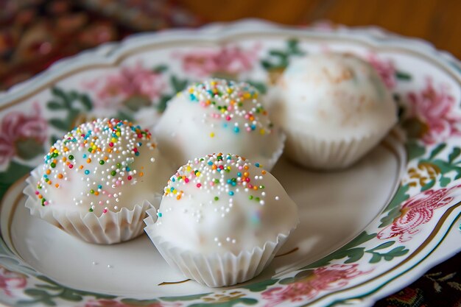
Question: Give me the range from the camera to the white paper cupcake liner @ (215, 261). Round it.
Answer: approx. 25 cm

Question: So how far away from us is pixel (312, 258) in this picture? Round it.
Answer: approx. 28 cm

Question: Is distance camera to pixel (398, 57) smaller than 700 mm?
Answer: yep

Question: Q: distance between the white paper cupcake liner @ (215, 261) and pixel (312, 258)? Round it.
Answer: approx. 4 cm

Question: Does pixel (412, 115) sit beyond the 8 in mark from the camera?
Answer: yep

